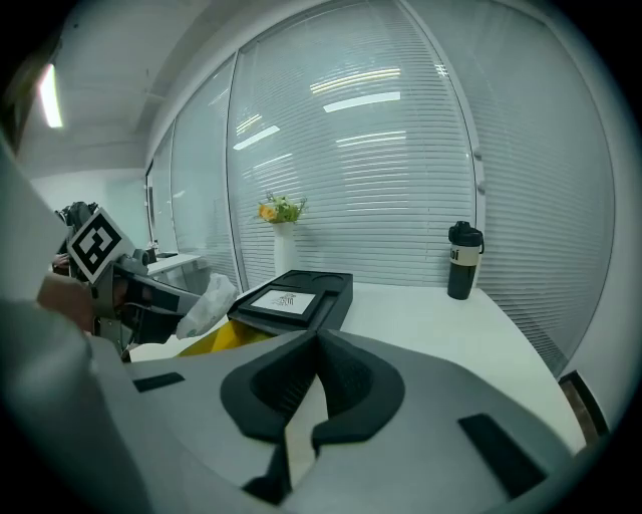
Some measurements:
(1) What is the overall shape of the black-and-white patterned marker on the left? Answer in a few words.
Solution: Square
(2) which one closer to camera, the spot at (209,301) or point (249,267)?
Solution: the spot at (209,301)
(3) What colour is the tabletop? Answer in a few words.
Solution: White
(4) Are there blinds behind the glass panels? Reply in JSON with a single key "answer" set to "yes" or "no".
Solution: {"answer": "yes"}
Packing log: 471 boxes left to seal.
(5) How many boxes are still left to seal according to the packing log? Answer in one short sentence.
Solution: There are 471 boxes left to seal.
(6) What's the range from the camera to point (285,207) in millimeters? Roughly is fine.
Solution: Approximately 479 millimetres.
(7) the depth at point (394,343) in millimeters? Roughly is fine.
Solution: That's 249 millimetres.
